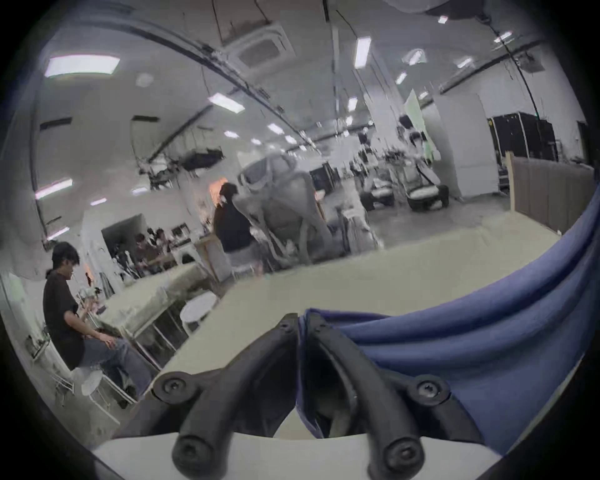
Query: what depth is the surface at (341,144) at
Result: About 637.2 cm
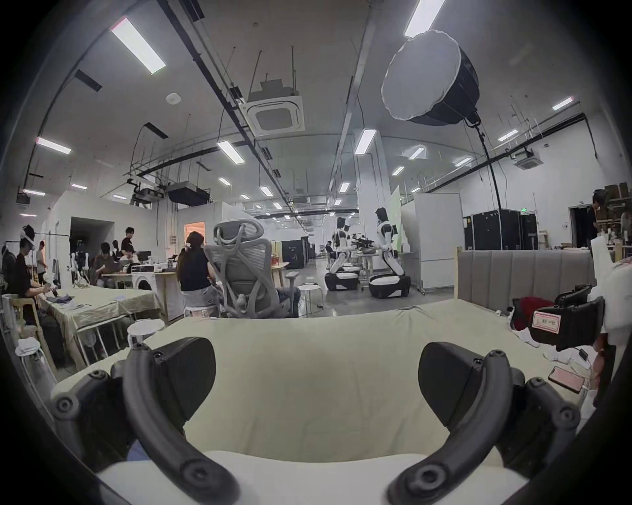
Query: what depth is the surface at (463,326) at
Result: About 69.2 cm
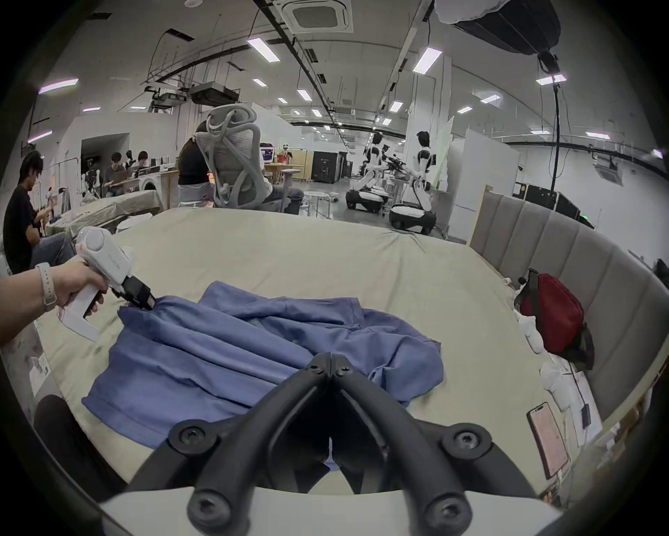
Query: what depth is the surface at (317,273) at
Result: About 53.3 cm
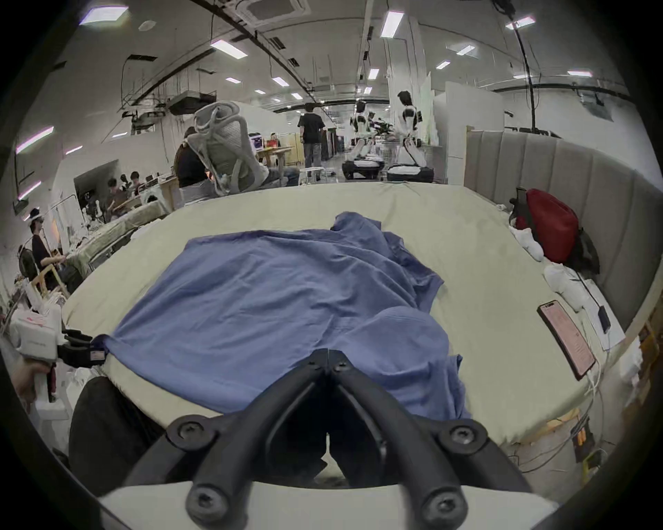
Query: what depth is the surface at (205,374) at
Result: About 18.9 cm
